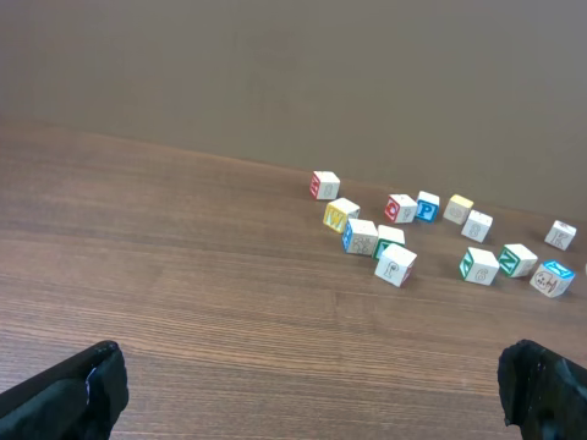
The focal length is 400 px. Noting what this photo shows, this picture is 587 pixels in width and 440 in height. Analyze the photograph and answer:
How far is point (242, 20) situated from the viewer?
1.708ft

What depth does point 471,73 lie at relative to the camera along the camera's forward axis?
546 mm

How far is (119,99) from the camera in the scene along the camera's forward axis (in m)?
0.578

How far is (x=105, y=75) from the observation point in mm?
562

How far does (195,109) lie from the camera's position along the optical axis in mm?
584

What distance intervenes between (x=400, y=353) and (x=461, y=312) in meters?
0.103

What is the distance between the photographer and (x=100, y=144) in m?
0.570

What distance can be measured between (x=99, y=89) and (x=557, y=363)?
62.9 cm

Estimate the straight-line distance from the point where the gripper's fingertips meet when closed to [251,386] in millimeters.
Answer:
206

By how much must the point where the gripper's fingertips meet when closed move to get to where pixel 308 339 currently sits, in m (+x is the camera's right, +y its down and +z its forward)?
(0.007, 0.064, 0.232)

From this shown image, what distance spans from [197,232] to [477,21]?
452 mm

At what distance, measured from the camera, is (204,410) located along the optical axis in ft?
0.853

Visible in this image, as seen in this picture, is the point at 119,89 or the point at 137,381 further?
the point at 119,89

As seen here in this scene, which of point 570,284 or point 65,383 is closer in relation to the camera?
point 65,383

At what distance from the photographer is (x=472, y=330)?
370 millimetres

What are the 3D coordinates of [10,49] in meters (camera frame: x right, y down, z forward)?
(-0.373, -0.226, 0.547)

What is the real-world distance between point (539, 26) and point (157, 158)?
553 mm

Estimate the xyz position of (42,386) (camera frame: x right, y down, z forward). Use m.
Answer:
(-0.044, 0.029, 0.072)

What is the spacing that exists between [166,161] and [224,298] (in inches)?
11.03

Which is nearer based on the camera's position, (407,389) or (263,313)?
(407,389)

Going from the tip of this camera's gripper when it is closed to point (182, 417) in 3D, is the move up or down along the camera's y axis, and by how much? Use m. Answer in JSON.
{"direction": "down", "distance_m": 0.091}

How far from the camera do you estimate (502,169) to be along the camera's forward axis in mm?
622

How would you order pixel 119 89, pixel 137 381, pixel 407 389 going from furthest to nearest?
pixel 119 89, pixel 407 389, pixel 137 381

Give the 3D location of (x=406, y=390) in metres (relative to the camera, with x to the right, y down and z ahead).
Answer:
(0.087, 0.131, 0.298)

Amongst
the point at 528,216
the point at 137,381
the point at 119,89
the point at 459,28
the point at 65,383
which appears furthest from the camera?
the point at 528,216

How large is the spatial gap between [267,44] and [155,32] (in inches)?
5.73

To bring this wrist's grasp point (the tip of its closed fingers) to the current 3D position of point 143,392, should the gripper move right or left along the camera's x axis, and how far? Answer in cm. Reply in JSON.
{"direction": "left", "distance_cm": 10.3}
